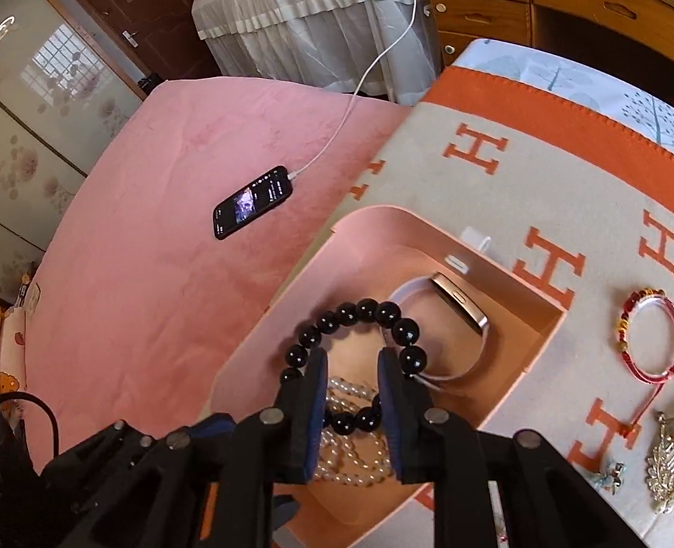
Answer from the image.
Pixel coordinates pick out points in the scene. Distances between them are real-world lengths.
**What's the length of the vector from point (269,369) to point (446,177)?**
About 19.3cm

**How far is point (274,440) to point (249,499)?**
About 2.4cm

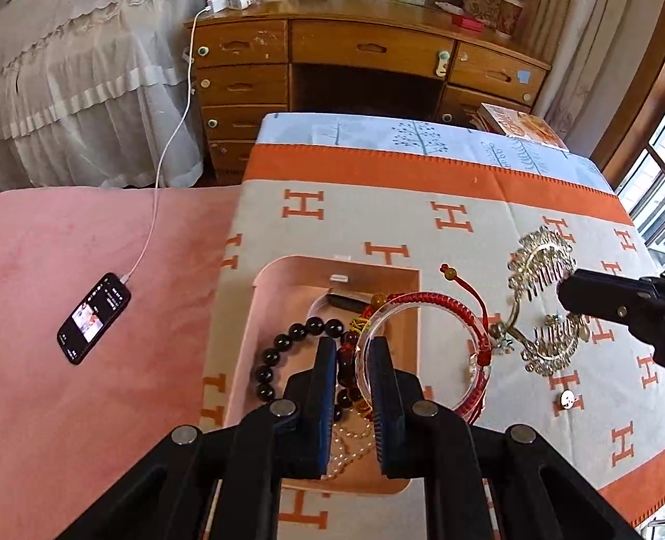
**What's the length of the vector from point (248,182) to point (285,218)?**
About 7.7cm

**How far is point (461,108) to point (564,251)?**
About 97.5cm

